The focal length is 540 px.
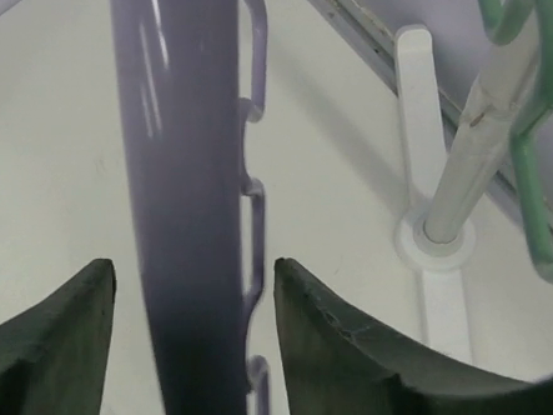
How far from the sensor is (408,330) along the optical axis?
1.457 ft

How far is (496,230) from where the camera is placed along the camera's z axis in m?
0.456

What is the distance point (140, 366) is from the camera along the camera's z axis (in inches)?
18.12

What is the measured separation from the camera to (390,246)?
1.527 ft

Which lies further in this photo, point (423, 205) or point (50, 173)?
point (50, 173)

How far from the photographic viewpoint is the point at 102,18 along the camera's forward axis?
1.860 feet

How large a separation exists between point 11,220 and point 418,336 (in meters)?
0.393

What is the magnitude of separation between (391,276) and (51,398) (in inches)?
15.73

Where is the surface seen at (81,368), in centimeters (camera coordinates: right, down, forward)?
(-3.7, 3.1, 9.9)

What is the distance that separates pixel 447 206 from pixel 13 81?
18.42 inches

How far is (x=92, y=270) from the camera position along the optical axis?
0.414 feet

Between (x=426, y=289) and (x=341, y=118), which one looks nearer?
(x=426, y=289)

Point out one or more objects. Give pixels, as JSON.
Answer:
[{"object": "lilac hanger", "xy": [184, 93]}]

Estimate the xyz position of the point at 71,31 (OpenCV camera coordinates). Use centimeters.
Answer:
(-22.5, -19.4, 56.8)

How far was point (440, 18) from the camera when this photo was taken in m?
0.465

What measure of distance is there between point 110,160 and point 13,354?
1.526 feet

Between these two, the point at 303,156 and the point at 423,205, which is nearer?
the point at 423,205

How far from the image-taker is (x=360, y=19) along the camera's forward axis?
0.538 m
